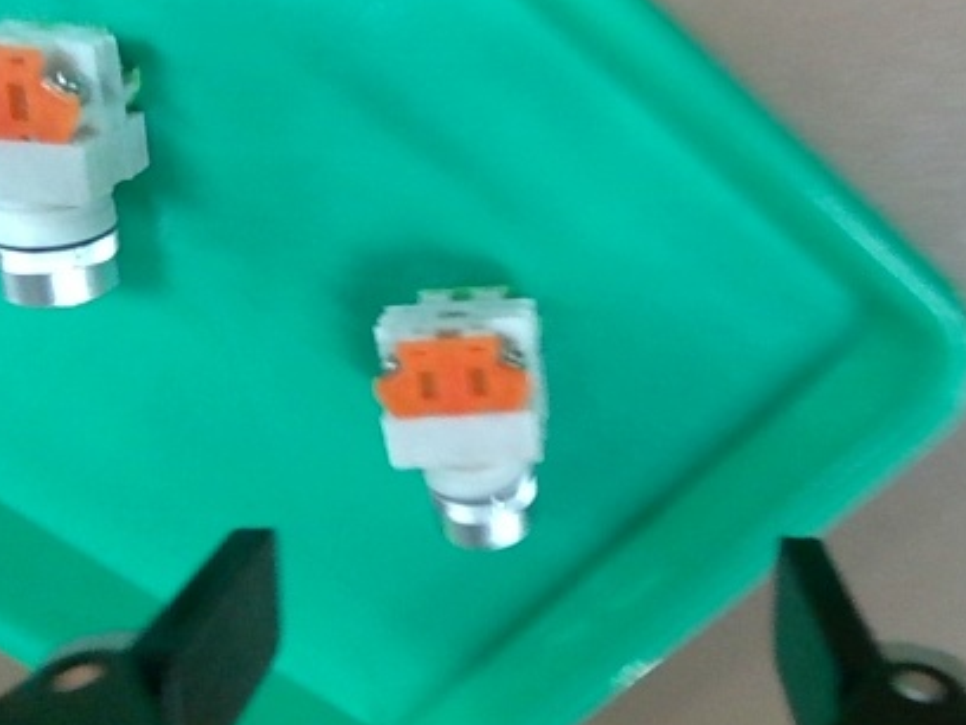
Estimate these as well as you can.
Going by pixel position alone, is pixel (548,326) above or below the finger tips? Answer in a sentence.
Pixel (548,326) appears above the finger tips in the photo.

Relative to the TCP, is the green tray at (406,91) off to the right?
No

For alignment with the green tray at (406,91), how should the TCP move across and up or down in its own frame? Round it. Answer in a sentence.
The sideways and vertical offset from the gripper's axis to the green tray at (406,91) is 3 cm left and 9 cm up.

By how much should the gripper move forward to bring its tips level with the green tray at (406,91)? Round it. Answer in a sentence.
The gripper's remaining advance to be level with the green tray at (406,91) is 6 cm.

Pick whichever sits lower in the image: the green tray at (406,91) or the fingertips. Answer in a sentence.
In the image, the fingertips appear lower than the green tray at (406,91).

